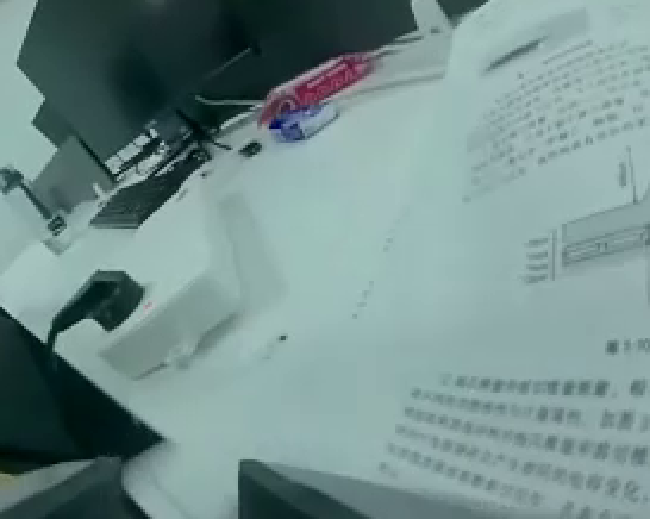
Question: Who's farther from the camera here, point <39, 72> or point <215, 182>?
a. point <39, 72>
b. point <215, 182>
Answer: a. point <39, 72>

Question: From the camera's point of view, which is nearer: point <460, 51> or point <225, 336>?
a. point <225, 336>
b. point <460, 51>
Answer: a. point <225, 336>

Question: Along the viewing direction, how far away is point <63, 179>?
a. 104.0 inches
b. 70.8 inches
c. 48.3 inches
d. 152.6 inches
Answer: c. 48.3 inches

